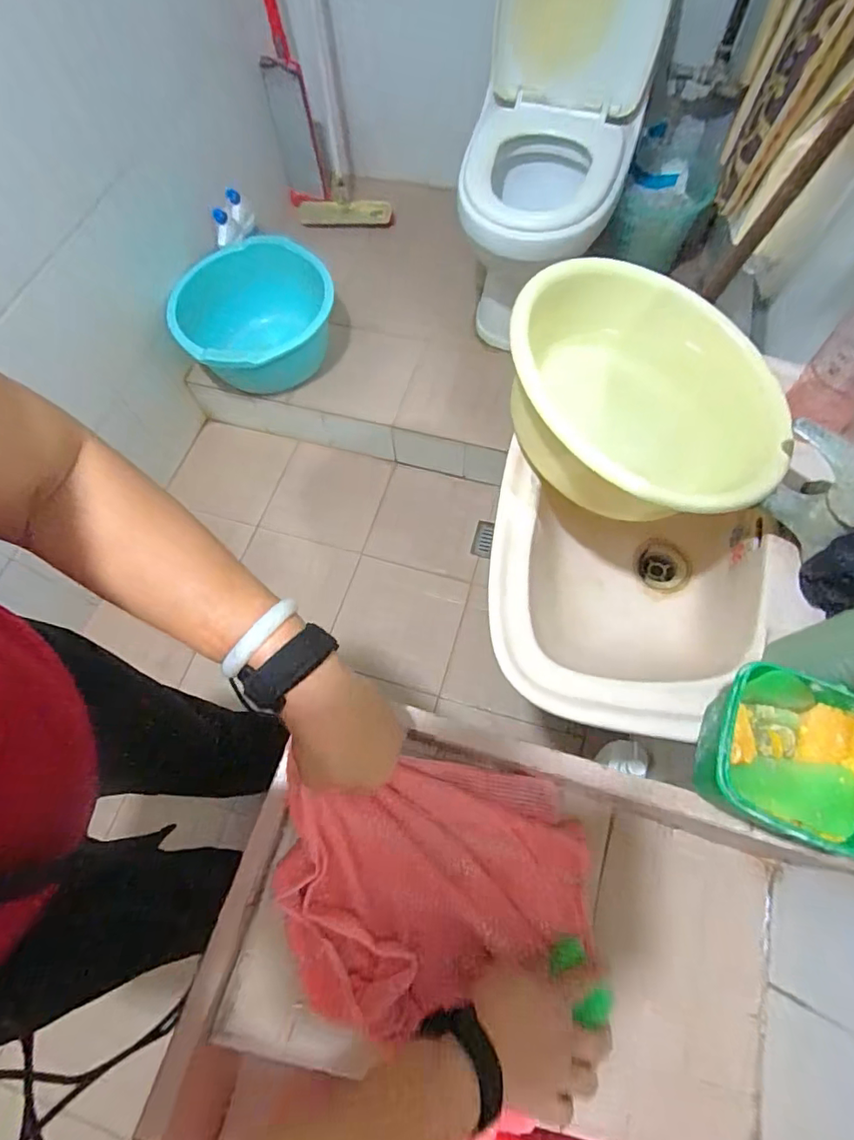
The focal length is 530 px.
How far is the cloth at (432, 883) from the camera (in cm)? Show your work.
Endpoints: (275, 895), (587, 895)
Real size ≈ 27.5 cm
Size in the image = 587 - 275 = 312 px
Distance from the camera = focal length · real size / size in the image = 530 · 27.5 / 312 = 46.7 cm
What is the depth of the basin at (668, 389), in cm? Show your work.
Endpoints: (510, 407), (788, 407)
Real size ≈ 29.5 cm
Size in the image = 788 - 510 = 278 px
Distance from the camera = focal length · real size / size in the image = 530 · 29.5 / 278 = 56.2 cm
